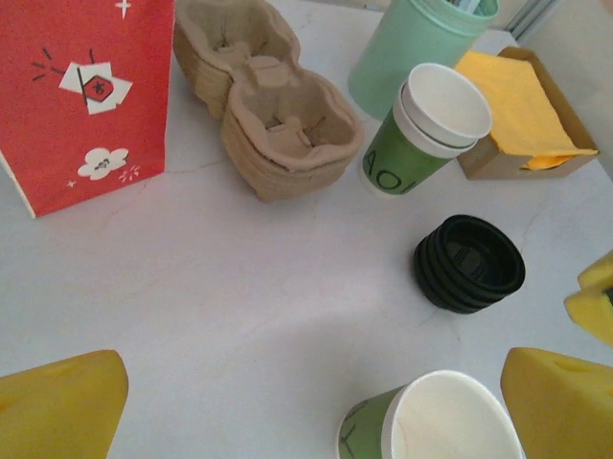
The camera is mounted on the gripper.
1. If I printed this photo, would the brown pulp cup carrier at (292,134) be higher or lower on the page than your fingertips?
higher
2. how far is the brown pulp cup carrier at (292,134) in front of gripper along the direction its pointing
29.0cm
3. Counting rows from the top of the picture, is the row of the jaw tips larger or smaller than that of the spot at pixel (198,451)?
smaller
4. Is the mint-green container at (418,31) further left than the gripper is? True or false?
false
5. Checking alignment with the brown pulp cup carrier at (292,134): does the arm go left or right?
left
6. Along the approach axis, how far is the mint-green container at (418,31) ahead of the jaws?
36.9cm
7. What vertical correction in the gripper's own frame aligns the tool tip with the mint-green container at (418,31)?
up by 8.9cm
